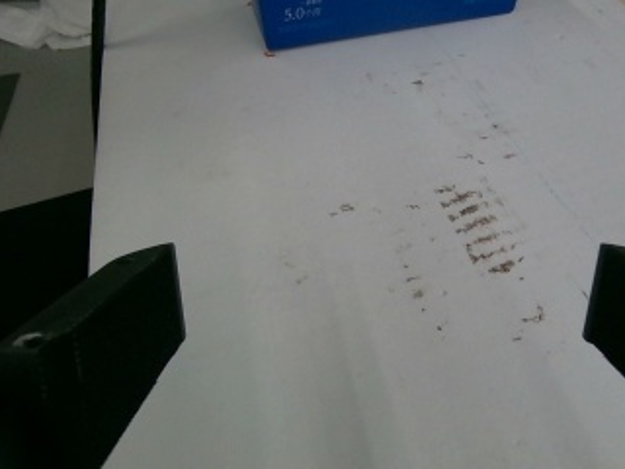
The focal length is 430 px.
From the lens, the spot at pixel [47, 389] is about 2 in away.
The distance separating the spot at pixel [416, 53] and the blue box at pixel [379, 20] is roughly 2 in.
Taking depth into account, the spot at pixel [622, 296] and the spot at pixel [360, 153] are 9 in apart.
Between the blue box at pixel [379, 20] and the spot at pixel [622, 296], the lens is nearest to the spot at pixel [622, 296].
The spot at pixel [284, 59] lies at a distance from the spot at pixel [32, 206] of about 12 in.
